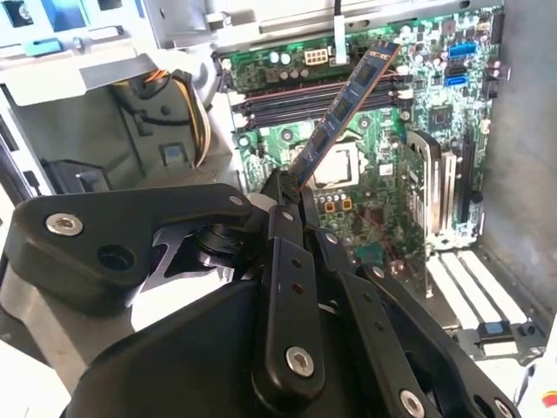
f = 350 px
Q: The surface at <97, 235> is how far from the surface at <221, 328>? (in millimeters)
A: 32 mm
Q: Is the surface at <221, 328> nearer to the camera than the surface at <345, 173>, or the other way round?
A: The surface at <221, 328>
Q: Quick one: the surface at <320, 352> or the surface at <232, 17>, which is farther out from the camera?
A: The surface at <232, 17>
